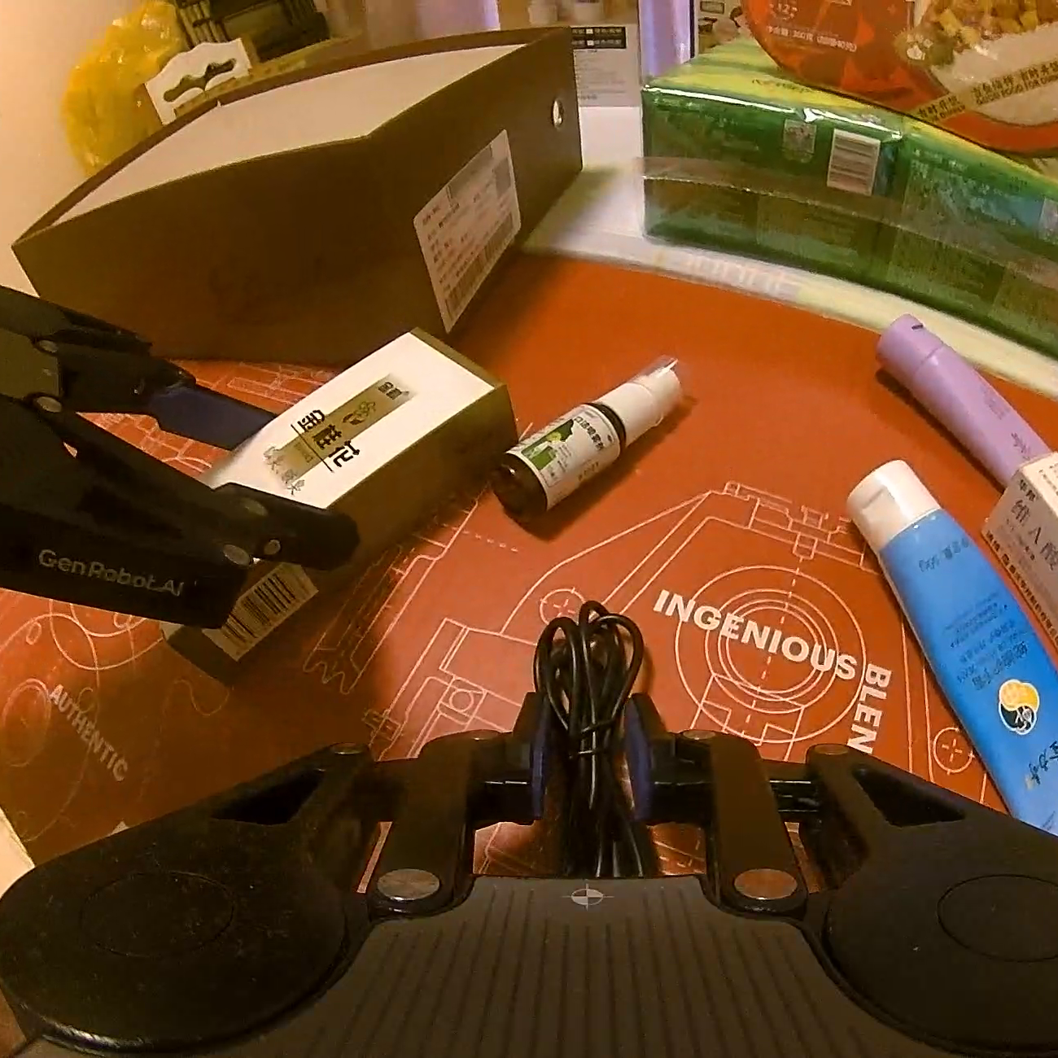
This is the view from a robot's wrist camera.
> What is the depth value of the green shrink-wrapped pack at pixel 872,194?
9.2 in
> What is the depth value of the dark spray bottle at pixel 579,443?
8.0 in
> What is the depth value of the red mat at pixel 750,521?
8.2 in
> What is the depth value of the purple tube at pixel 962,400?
8.3 in
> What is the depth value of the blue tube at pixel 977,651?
6.3 in
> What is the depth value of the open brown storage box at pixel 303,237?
8.2 in
